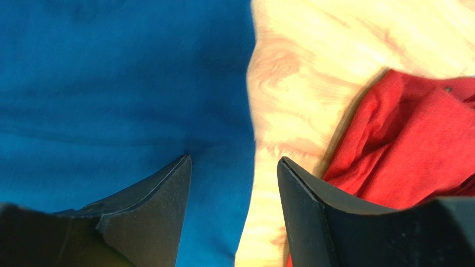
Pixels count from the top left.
how far in front of the tool tip is the red t-shirt at (412, 144), along the approach
Give it in inches. Number only.
1.4
For alignment with the red t-shirt at (412, 144), what lateral step should the arm take? Give it in inches. Number only. Count right as positive.
5.9
